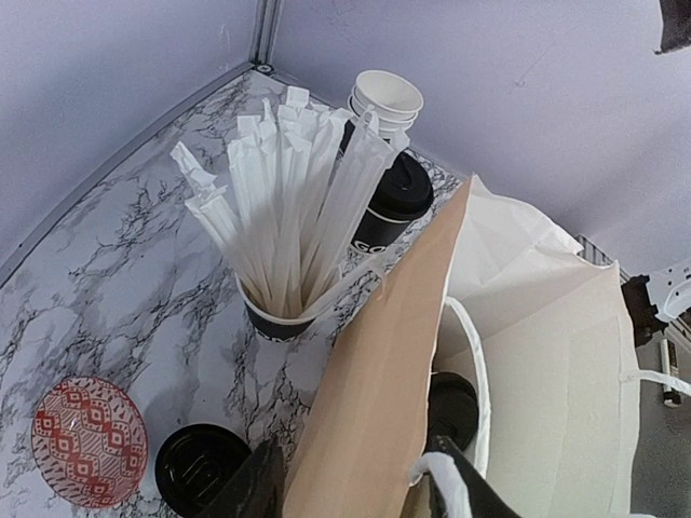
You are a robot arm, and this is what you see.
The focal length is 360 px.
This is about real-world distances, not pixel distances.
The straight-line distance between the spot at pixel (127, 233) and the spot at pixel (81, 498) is 0.297 m.
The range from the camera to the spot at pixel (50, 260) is 0.335 m.
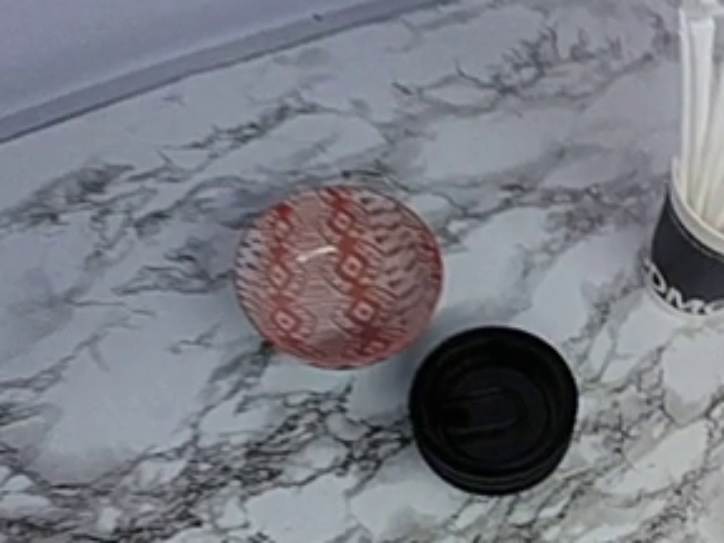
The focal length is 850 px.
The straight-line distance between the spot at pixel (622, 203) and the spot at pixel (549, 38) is 0.168 m.
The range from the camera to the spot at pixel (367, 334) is 0.508 m.
